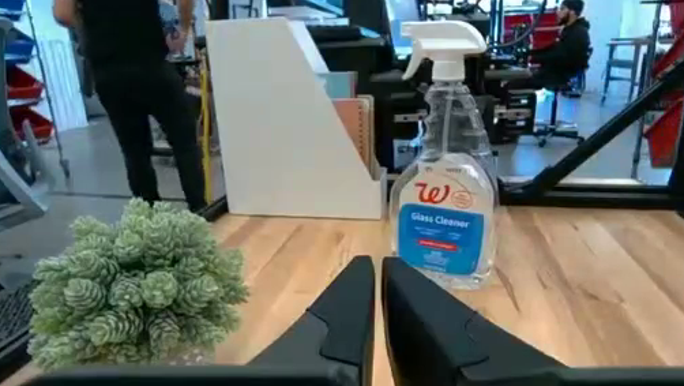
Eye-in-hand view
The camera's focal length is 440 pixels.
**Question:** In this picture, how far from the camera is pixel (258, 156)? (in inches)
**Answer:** Maybe 27.5 in.

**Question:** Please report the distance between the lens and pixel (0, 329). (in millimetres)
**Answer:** 407 mm.

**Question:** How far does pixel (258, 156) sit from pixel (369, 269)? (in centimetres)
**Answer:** The distance is about 62.2 cm.

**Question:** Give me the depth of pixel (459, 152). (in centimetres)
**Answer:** 41.1 cm.

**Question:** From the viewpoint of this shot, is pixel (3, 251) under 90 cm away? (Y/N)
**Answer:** N.

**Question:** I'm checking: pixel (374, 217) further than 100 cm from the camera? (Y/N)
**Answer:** N.

